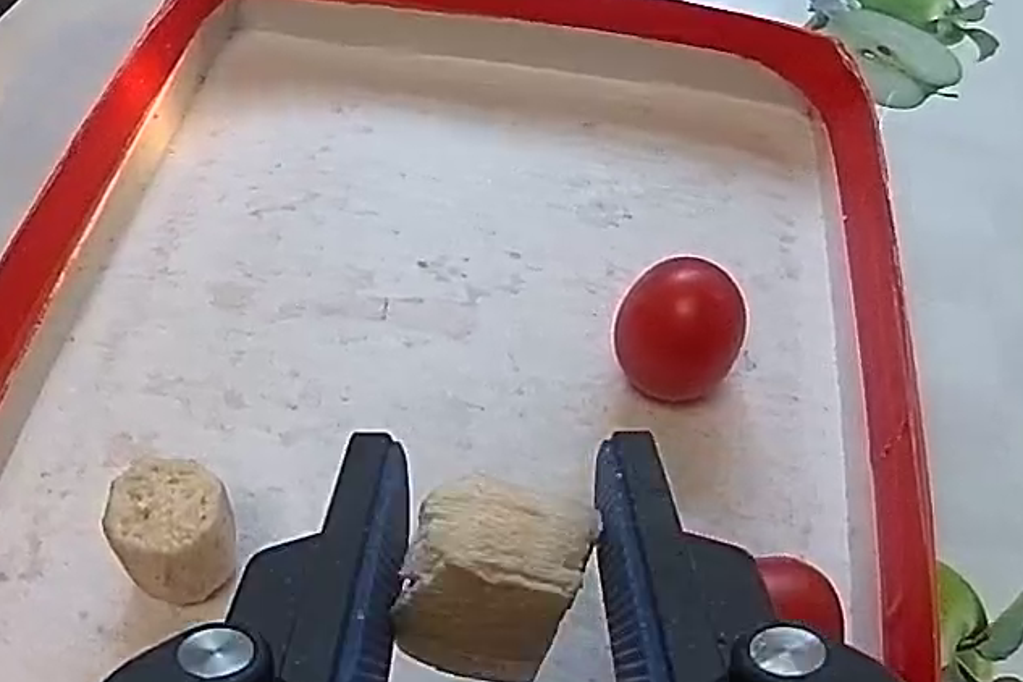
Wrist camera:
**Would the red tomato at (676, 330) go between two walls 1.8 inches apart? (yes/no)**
Yes.

